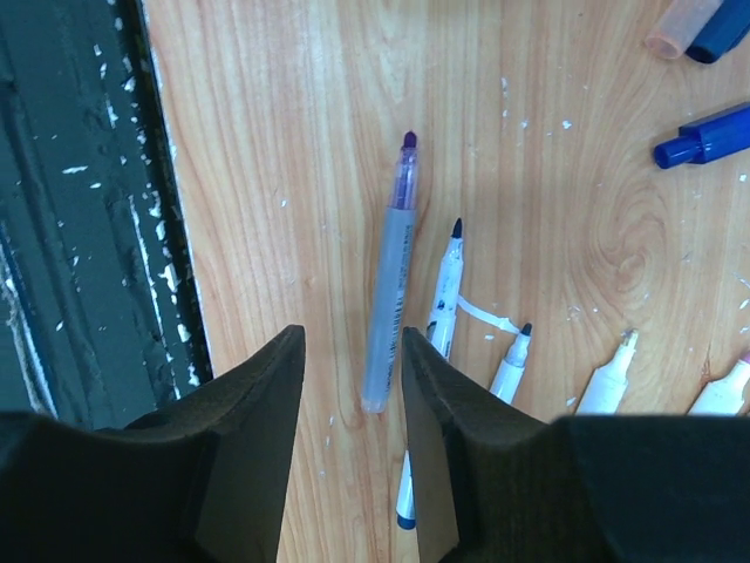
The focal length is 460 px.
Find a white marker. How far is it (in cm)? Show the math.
Position in the image: (607, 384)
Edges: (598, 368), (627, 382)
Apparent size = sqrt((627 - 598)^2 + (382 - 368)^2) = 32 px
Actual size ≈ 1.2 cm
Distance = focal length * actual size / apparent size = 460 * 1.2 / 32 = 17.2 cm
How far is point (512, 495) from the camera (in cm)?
4.5
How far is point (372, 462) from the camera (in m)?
0.198
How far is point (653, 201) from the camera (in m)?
0.163
